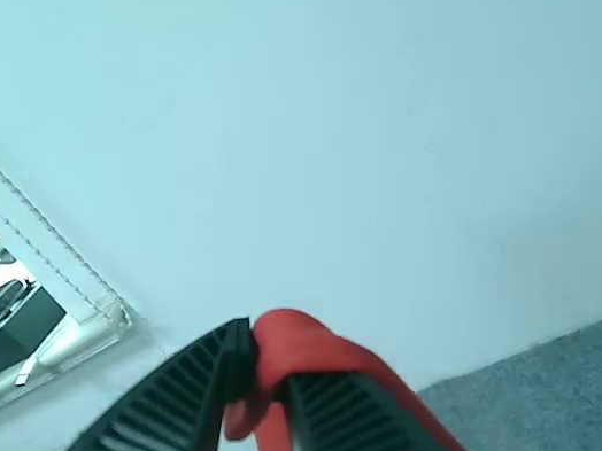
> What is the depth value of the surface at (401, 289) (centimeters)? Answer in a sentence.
The range from the camera to the surface at (401, 289) is 54 centimeters.
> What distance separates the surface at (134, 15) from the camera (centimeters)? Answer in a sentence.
The depth of the surface at (134, 15) is 45 centimeters.
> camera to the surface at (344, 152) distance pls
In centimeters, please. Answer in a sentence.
The z-distance from the camera to the surface at (344, 152) is 49 centimeters.
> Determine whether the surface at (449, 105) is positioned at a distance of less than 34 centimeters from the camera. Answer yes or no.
No
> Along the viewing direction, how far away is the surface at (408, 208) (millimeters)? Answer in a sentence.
From where the picture was taken, the surface at (408, 208) is about 506 millimeters away.
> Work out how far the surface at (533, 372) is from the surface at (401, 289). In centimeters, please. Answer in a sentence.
The actual distance between the surface at (533, 372) and the surface at (401, 289) is close to 16 centimeters.
